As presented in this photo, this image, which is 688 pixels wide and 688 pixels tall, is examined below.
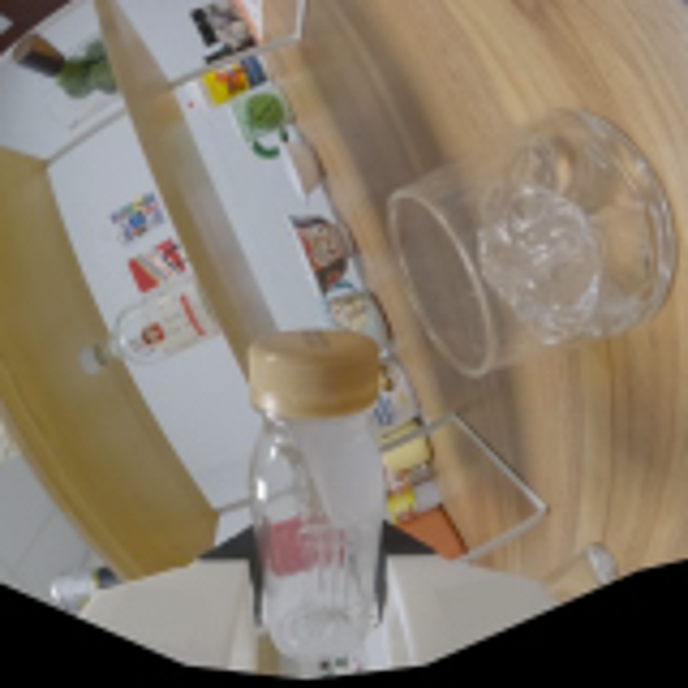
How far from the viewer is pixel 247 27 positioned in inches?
18.70

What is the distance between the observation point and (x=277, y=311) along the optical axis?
2.018 metres

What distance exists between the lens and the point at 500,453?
32.8 cm

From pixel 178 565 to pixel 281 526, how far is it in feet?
0.892

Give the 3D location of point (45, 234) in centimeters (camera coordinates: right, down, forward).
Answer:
(-28.6, -10.8, 26.6)

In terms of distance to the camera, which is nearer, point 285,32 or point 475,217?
point 475,217

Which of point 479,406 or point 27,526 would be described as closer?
point 479,406

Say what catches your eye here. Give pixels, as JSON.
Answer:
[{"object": "tan cap", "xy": [316, 376]}, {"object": "clear faceted glass cup", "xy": [543, 247]}]

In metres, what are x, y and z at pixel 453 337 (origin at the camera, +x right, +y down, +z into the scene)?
(0.041, -0.002, 0.135)

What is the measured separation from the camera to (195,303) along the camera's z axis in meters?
0.185

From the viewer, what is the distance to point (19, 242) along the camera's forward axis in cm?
22.1

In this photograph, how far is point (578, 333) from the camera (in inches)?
3.68

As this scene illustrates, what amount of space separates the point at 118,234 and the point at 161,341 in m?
2.035

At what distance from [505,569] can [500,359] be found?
1.589 feet

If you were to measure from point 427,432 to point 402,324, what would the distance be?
0.161 meters

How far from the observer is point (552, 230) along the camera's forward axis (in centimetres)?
8.1

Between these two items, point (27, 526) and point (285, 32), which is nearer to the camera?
point (285, 32)

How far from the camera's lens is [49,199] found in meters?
0.284
